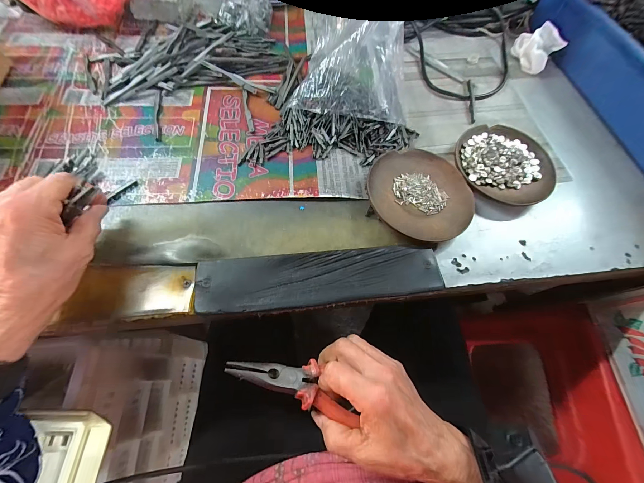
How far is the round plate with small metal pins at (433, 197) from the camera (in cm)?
30.2
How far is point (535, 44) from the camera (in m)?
0.387
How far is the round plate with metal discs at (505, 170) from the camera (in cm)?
33.1
